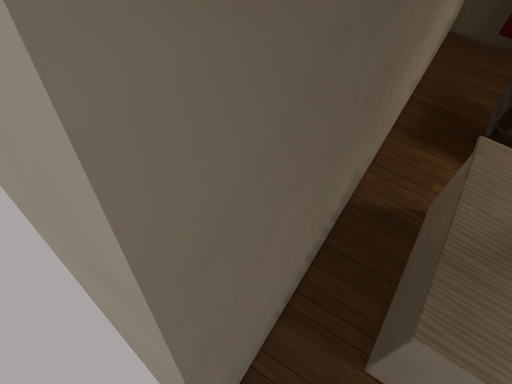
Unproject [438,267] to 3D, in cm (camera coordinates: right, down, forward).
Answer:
(100.9, 41.7, 193.9)

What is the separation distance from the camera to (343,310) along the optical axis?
269.1 centimetres

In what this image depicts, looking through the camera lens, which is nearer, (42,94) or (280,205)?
(42,94)

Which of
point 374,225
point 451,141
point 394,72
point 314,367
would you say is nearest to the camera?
point 394,72

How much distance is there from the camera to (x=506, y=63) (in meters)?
5.12

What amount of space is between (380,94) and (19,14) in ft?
4.45

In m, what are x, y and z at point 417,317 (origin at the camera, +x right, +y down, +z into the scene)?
(0.823, 0.640, 1.787)

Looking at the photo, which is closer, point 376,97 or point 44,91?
point 44,91

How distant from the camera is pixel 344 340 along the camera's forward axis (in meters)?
2.56

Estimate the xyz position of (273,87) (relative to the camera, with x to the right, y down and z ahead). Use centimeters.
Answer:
(1.9, -11.3, 37.9)

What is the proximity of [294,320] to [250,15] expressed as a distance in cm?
260.6

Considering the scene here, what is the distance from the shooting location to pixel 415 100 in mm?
4397

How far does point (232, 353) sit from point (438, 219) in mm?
2087

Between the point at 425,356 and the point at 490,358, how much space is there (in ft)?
0.94

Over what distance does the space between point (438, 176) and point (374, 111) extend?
260.6 centimetres

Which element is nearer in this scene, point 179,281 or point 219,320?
point 179,281

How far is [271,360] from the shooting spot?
95.90 inches

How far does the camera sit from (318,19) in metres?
0.40

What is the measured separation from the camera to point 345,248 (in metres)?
3.02

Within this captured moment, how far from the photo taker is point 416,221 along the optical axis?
3258 millimetres

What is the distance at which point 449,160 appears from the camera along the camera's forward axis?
3.79 m

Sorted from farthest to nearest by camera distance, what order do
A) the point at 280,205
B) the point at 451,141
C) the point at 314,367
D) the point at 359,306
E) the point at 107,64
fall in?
the point at 451,141, the point at 359,306, the point at 314,367, the point at 280,205, the point at 107,64

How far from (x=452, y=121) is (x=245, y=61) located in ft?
15.16
